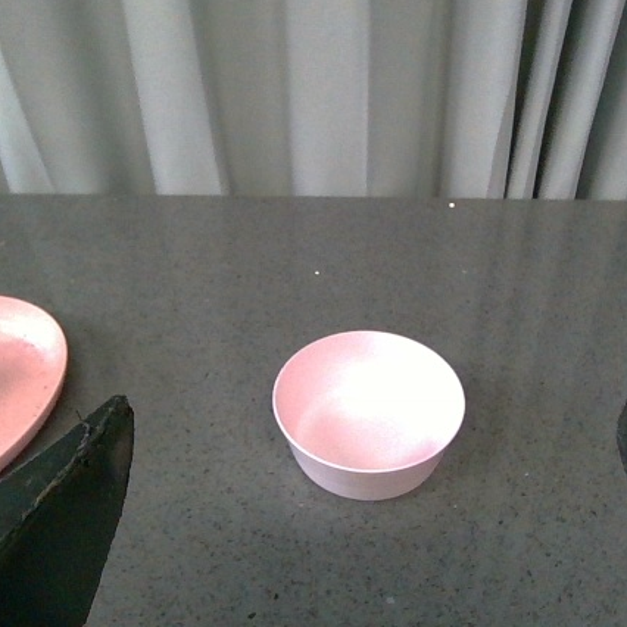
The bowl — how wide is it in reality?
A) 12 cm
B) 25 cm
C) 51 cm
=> A)
